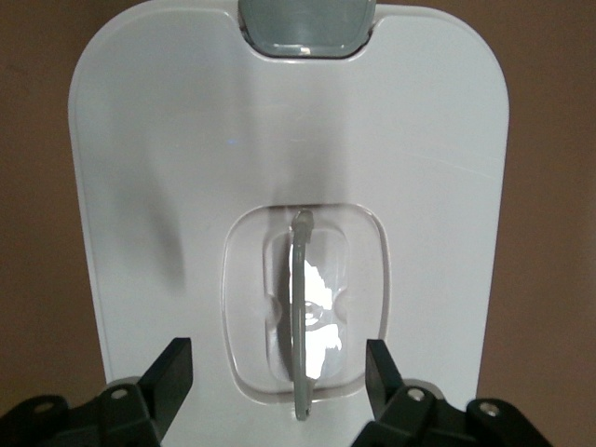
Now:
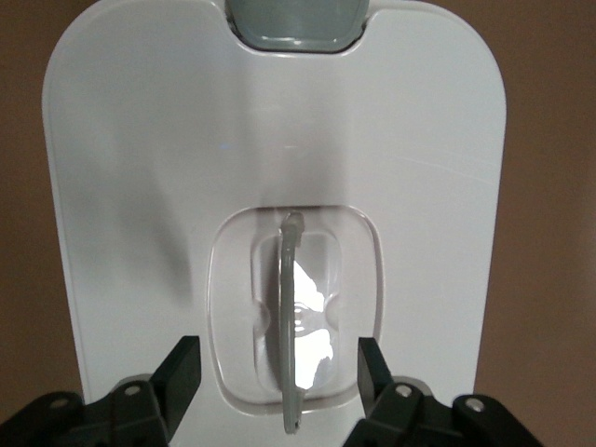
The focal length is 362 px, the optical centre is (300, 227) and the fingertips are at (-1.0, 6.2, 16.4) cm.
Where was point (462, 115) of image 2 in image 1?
[465, 114]
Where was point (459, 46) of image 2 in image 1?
[462, 48]
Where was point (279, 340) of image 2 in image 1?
[291, 333]
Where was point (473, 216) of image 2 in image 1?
[476, 212]
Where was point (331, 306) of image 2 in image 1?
[340, 300]
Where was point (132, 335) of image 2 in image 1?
[150, 327]
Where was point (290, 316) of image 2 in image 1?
[300, 310]
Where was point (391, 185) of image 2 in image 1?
[397, 184]
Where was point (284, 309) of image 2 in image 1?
[295, 303]
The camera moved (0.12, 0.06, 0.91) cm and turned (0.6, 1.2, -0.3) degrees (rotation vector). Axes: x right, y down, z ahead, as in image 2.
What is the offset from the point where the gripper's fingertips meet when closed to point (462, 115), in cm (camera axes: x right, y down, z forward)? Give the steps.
Same point in image 1: (465, 114)
Lens distortion: small
With the camera's turn undone = (465, 114) rotated by (-0.6, -1.2, 0.3) degrees = (456, 120)
Disparity in x = 456 - 462 = -6 px, too small to triangulate
Depth: about 18.9 cm
Right of the camera = (x - centre x) * depth / focal length = (462 - 300) * 18.9 / 362 = 8.5 cm
Down from the camera = (y - centre y) * depth / focal length = (115 - 227) * 18.9 / 362 = -5.8 cm
Offset = (right, down, depth) - fingertips = (8.5, -5.8, 18.9) - (-1.0, 6.2, 16.4) = (9.5, -12.0, 2.5) cm
Between the fingers? no
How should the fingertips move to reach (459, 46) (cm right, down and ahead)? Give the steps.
Same point in image 1: (462, 48)
Lens distortion: small
With the camera's turn undone = (462, 48) rotated by (-0.6, -1.2, 0.3) degrees = (453, 55)
Disparity in y = 55 - 46 = 9 px, too small to triangulate
Depth: about 17.9 cm
Right of the camera: about 7.9 cm
Down from the camera: about -9.1 cm
Offset = (right, down, depth) - fingertips = (7.9, -9.1, 17.9) - (-1.0, 6.2, 16.4) = (8.9, -15.3, 1.5) cm
Between the fingers? no
